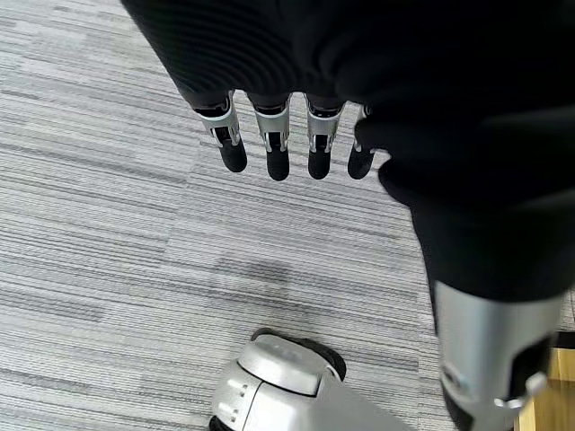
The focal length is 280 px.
Q: Depth of point (432, 409) from the viewer?
a) 53 centimeters
b) 26 centimeters
A: a)
Q: For this image, is the camera closer to point (314, 127) or not, when compared with point (245, 299)?
a) Yes
b) No
A: a)
Q: How much distance separates the camera from point (269, 274)?
a) 57 centimeters
b) 34 centimeters
A: a)
Q: Quick check: how far is point (344, 333) from point (432, 409)?
a) 42 centimeters
b) 21 centimeters
A: b)
Q: i need the depth for point (164, 314)
a) 18 centimeters
b) 31 centimeters
c) 91 centimeters
d) 53 centimeters
A: d)
Q: From this vantage point, how far off is point (344, 333)?
a) 32 centimeters
b) 56 centimeters
A: b)
Q: How far off is point (319, 250) from whoever took this picture?
a) 60 centimeters
b) 112 centimeters
A: a)
